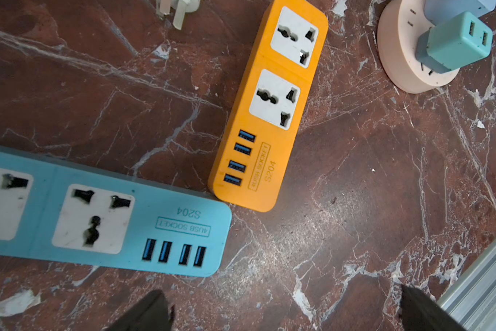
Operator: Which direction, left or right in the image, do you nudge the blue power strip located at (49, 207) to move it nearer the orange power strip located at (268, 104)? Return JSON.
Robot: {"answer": "right"}
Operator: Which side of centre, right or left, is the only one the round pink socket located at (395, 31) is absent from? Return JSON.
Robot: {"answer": "left"}
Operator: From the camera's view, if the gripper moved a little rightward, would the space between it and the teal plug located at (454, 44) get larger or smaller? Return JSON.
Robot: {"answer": "smaller"}
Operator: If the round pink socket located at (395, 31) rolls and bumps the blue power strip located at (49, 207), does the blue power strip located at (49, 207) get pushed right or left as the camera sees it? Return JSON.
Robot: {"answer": "left"}
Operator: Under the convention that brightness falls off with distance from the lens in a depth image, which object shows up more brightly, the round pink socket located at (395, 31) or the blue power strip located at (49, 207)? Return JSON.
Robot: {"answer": "the blue power strip"}
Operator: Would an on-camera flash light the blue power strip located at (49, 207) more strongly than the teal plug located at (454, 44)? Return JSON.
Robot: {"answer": "yes"}
